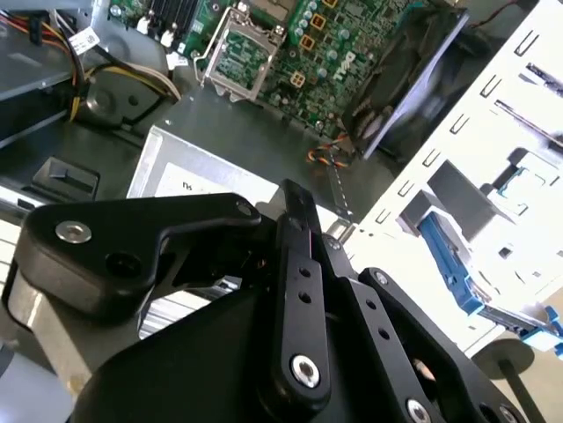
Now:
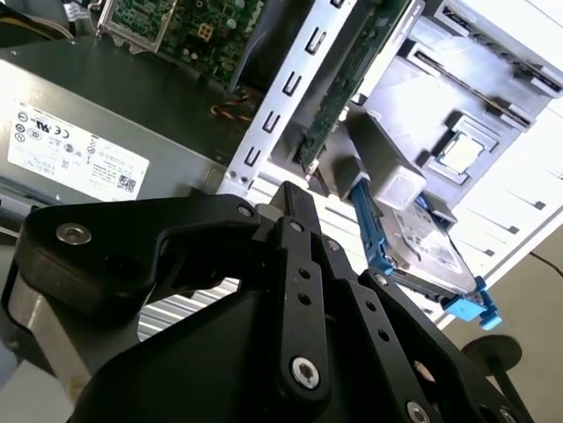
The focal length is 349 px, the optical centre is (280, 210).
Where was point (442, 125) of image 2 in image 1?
[506, 161]
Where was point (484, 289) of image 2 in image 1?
[555, 319]
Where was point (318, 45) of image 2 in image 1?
[460, 128]
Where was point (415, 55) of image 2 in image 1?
[494, 103]
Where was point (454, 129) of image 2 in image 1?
[518, 165]
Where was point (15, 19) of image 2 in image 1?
[119, 68]
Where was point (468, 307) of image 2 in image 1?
[546, 338]
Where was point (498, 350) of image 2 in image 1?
[510, 354]
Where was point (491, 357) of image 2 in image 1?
[503, 360]
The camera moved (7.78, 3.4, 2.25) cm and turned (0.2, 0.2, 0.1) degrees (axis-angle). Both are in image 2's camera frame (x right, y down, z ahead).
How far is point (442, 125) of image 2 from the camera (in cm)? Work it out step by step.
In image 1: (506, 161)
Lens distortion: small
With the camera's turn undone = (506, 161) rotated by (-0.2, -0.2, -0.1) degrees = (504, 162)
Disparity in x = 504 - 442 = 62 px
Pixels from centre = 504 - 280 = 224 px
Depth = (focal length × move right - pixels from centre × move ahead) / disparity = (349 × 7.78 - 224 × 2.25) / 62 = (2715.22 - 504) / 62 = 2211.22 / 62 = 35.7 cm
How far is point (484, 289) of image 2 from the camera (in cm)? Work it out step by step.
In image 1: (555, 319)
Lens distortion: small
With the camera's turn undone = (555, 319) rotated by (-0.2, -0.2, -0.1) degrees = (554, 320)
Disparity in x = 554 - 484 = 70 px
Pixels from centre = 554 - 280 = 274 px
Depth = (focal length × move right - pixels from centre × move ahead) / disparity = (349 × 7.78 - 274 × 2.25) / 70 = (2715.22 - 616.5) / 70 = 2098.72 / 70 = 30.0 cm
